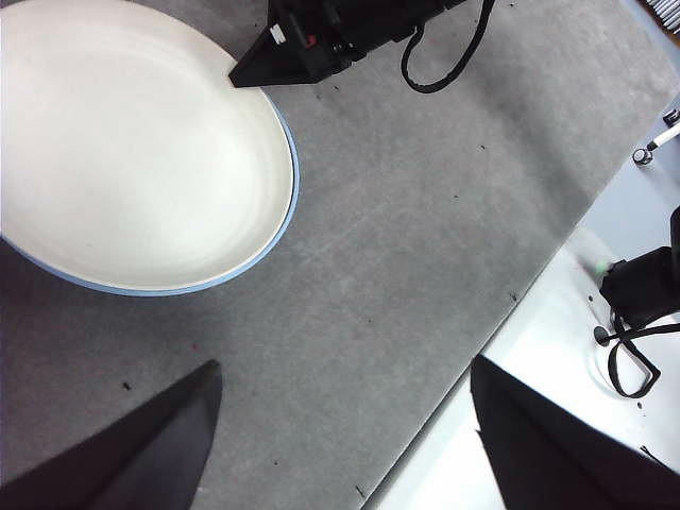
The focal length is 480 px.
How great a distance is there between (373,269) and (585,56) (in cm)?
49.9

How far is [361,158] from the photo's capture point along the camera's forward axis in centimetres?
41.7

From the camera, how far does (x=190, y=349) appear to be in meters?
0.30

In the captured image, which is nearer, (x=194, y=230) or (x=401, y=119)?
(x=194, y=230)

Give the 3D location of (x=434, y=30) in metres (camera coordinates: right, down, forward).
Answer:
(0.094, -0.248, 0.532)

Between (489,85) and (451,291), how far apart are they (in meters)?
0.27

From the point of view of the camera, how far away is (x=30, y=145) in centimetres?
27.2

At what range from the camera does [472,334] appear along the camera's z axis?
0.40m

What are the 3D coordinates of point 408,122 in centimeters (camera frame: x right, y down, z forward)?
(5.7, -12.7, 45.9)

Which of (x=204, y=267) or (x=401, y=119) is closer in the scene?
(x=204, y=267)

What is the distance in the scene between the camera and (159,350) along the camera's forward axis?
0.956 feet

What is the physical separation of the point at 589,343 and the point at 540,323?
5.9 cm

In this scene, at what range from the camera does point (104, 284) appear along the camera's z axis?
0.24m

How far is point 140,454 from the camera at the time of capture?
83 mm

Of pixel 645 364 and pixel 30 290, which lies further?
pixel 645 364

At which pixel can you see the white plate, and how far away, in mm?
[139, 149], 305 mm

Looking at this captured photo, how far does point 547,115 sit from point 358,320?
37.4 cm

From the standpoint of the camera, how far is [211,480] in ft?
0.91
